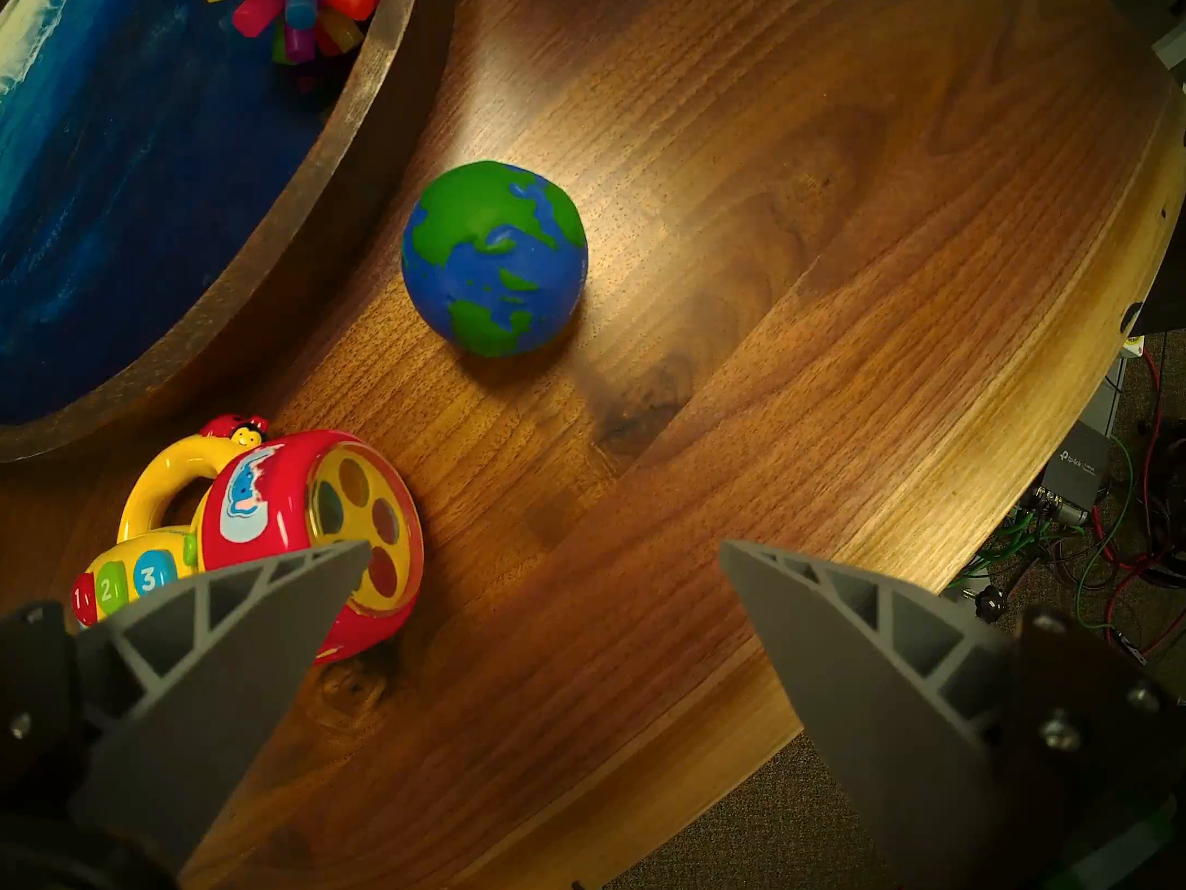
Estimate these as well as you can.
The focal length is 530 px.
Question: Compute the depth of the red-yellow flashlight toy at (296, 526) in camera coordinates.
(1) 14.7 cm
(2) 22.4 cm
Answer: (1)

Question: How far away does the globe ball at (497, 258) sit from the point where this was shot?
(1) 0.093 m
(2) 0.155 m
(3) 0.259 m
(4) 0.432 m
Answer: (2)

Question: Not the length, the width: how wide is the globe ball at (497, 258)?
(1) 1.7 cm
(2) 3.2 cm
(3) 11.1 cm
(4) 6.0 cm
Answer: (4)

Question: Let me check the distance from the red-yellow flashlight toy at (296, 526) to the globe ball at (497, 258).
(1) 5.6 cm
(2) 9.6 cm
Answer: (2)

